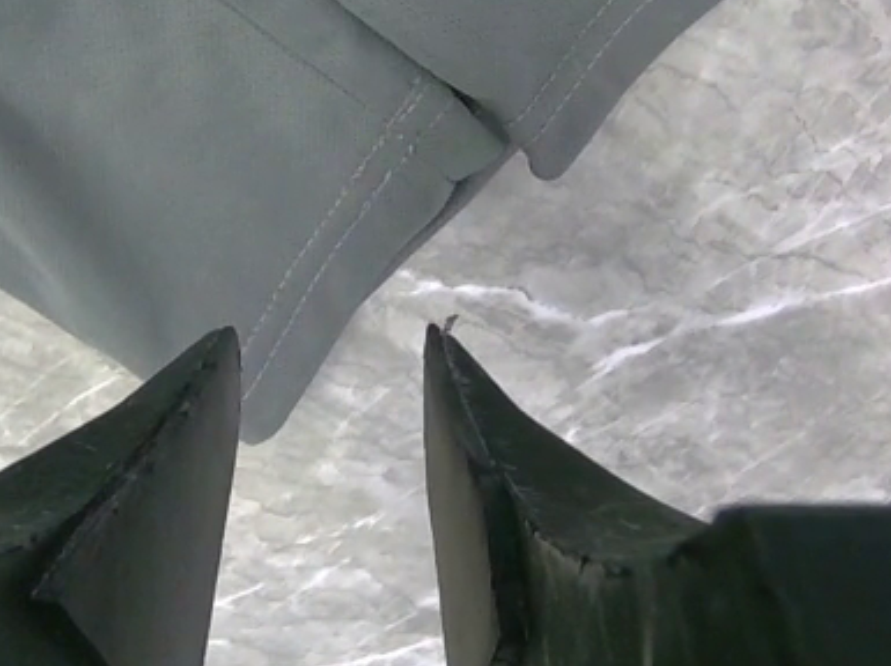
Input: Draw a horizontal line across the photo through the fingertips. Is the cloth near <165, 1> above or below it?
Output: The cloth near <165, 1> appears above the fingertips in the photo.
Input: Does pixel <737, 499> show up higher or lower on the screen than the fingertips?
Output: Pixel <737, 499> is lower in the photo.
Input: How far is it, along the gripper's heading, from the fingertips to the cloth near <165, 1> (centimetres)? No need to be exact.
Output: Approximately 8 cm.
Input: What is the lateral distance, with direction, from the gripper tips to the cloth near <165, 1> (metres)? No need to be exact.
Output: Around 0.04 m left.
